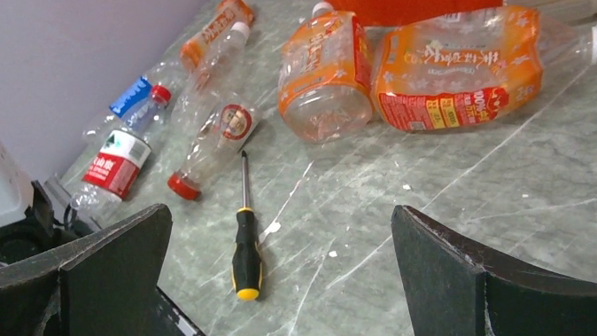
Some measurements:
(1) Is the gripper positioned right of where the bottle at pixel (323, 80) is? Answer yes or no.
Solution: no
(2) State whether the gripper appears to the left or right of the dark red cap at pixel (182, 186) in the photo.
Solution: right
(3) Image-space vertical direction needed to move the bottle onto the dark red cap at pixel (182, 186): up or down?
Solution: down
